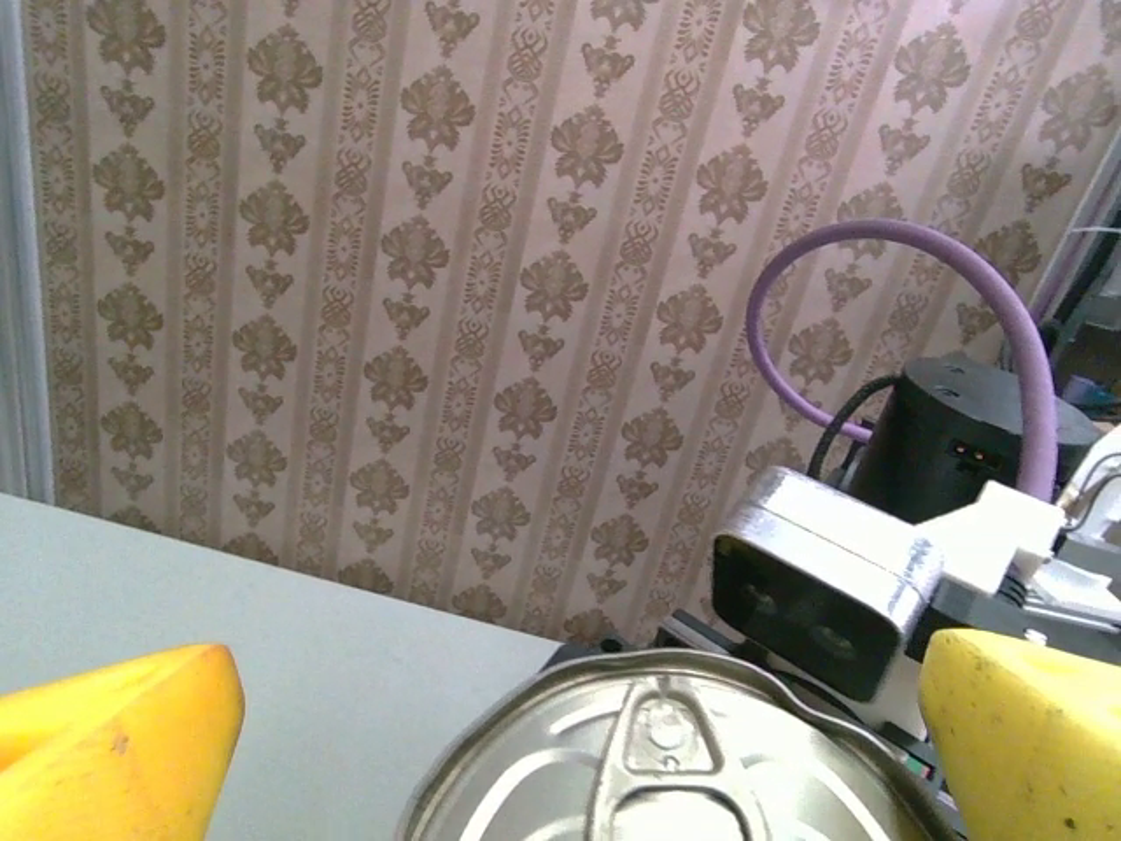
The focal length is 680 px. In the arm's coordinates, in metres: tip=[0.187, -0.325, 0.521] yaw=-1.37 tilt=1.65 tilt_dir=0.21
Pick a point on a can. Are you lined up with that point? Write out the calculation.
Can: pixel (659, 743)
Spot straight below the gripper: (559, 749)
Offset right in the image ≈ 0.013 m
Offset up in the image ≈ 0.000 m
Image right, in the arm's axes = (cos(yaw), sin(yaw)) = (cos(-1.37), sin(-1.37)) = (0.199, -0.980)
Image up, in the arm's axes = (-sin(yaw), cos(yaw)) = (0.980, 0.199)
Move = offset right × image right + offset up × image up = 0.013 × (0.199, -0.980) + 0.000 × (0.980, 0.199) = (0.003, -0.013) m
New position = tip + move = (0.187, -0.325) + (0.003, -0.013) = (0.190, -0.338) m
Length of the move = √(0.003² + (-0.013)²) = 0.013 m
Lined up (within 0.02 m)? 0.013 < 0.02, so yes
